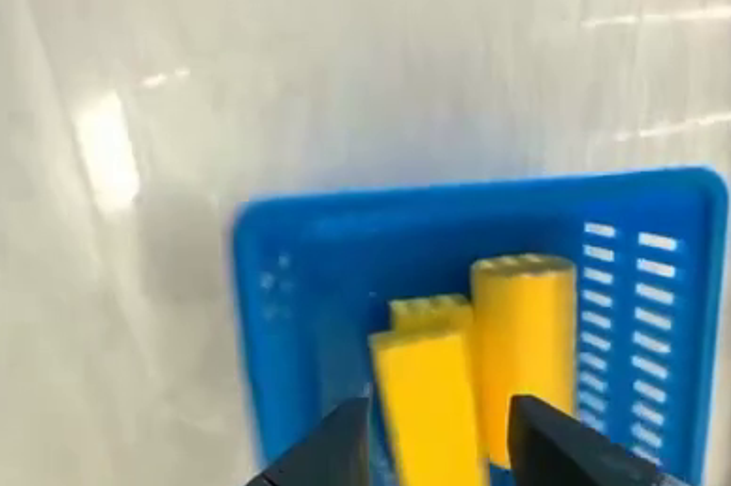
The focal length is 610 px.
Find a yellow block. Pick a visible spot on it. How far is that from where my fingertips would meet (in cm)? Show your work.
Where the fingertips would meet: at (454, 427), depth ≈ 10.9 cm
Yellow block: at (522, 283), depth ≈ 16.1 cm
Ahead = object depth - fingertip depth = 16.1 - 10.9 = 5.2 cm
Right of the fingertips ≈ 2.3 cm
Down from the fingertips ≈ -2.9 cm
Total distance = √(ahead² + right² + down²) = √(5.2² + 2.3² + (-2.9)²) = 6.4 cm
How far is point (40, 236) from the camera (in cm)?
17.2
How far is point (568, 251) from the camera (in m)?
0.188
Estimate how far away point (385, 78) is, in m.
0.178
